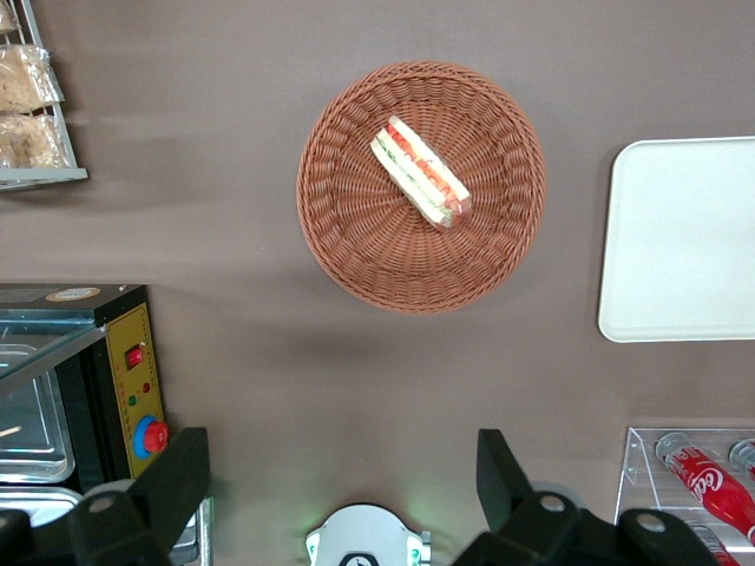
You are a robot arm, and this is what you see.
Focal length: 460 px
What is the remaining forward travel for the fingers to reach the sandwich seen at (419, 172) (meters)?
Roughly 0.35 m.

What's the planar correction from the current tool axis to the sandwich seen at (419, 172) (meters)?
0.06 m right, 0.12 m up.

